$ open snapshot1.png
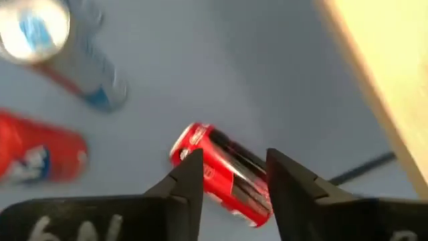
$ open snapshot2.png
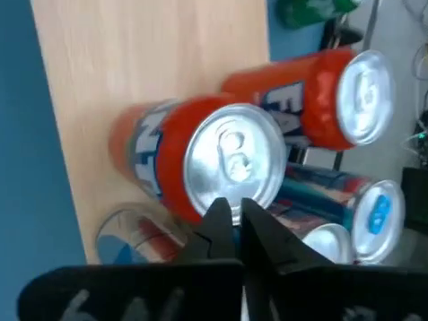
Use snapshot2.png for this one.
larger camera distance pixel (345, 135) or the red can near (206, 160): pixel (345, 135)
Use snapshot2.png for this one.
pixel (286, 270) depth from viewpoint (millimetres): 59
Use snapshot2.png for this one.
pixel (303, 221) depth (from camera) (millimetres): 152
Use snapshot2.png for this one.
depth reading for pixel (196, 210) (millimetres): 133
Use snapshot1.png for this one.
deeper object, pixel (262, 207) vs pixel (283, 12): pixel (283, 12)
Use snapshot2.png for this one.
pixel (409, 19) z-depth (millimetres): 2100
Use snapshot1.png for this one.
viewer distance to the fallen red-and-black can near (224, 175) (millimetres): 176
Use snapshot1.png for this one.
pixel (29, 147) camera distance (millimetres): 152
